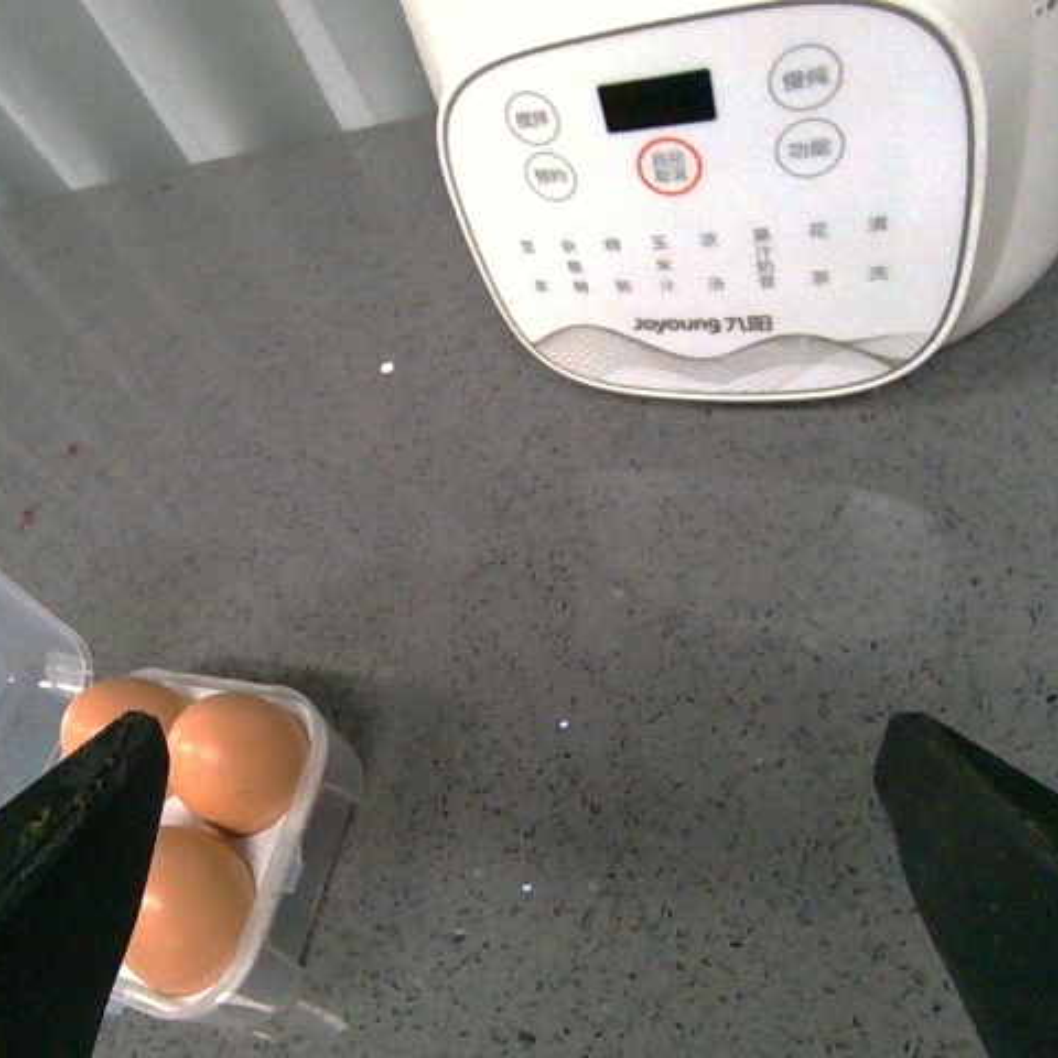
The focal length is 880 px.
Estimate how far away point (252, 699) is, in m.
0.27
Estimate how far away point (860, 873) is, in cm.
22.3
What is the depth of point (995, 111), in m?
0.20
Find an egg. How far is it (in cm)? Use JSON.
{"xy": [236, 743], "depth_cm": 25.9}
